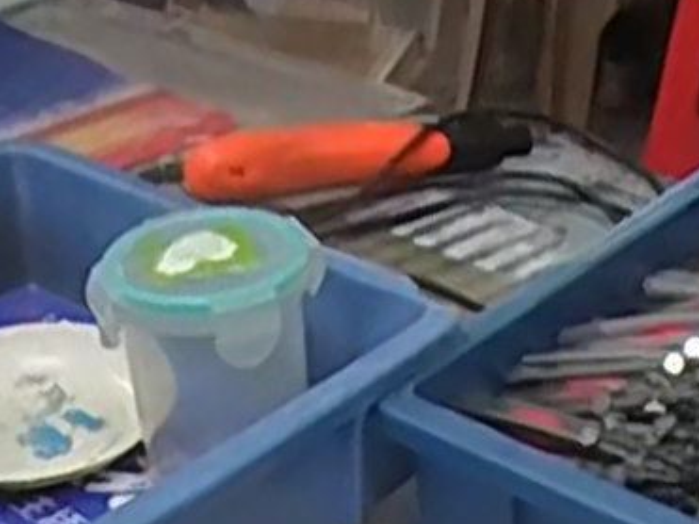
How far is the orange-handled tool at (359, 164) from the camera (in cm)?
84.7
